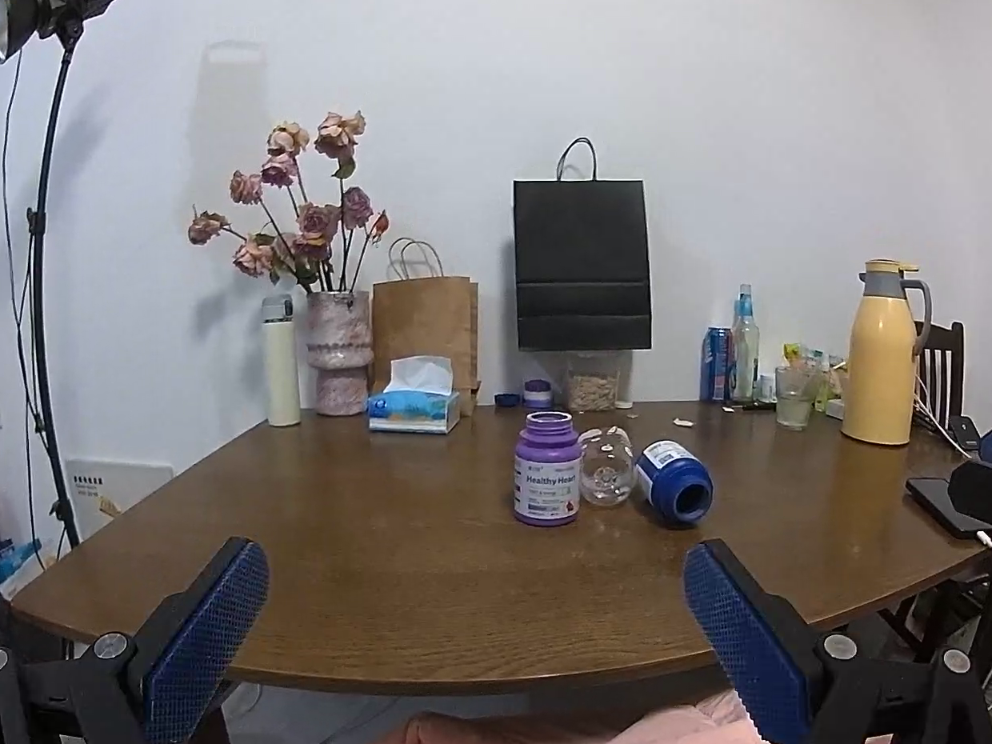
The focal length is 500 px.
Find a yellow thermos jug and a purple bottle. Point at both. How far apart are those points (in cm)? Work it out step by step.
Yellow thermos jug: pixel (888, 342), depth ≈ 59.4 cm
Purple bottle: pixel (546, 457), depth ≈ 43.8 cm
Offset across the image ≈ 63.5 cm
Depth offset = 59.4 − 43.8 = 15.6 cm
Total distance = √(offset across the image² + depth offset²) = √(63.5² + 15.6²) = 65.4 cm
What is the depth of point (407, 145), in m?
0.938
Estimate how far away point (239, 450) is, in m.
0.692
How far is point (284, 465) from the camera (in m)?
0.628
